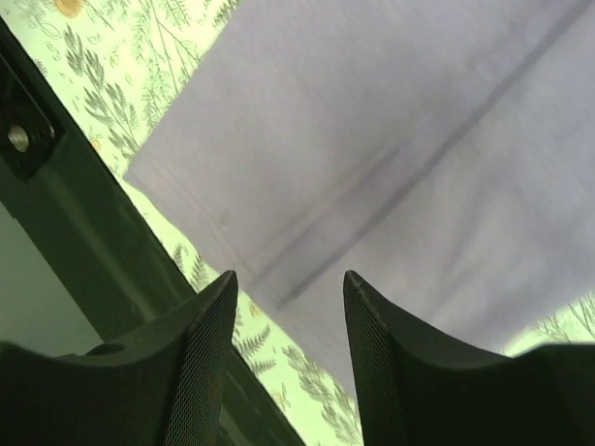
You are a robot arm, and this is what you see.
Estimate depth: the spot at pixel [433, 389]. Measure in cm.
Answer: approximately 5.2 cm
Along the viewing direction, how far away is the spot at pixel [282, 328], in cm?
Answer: approximately 26.6 cm
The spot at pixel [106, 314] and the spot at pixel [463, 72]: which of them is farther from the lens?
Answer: the spot at pixel [106, 314]
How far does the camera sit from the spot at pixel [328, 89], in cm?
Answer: approximately 21.5 cm
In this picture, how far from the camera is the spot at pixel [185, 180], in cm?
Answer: approximately 26.5 cm
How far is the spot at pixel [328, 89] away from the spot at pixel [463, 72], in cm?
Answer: approximately 7.0 cm
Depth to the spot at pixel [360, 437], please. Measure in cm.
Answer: approximately 26.5 cm
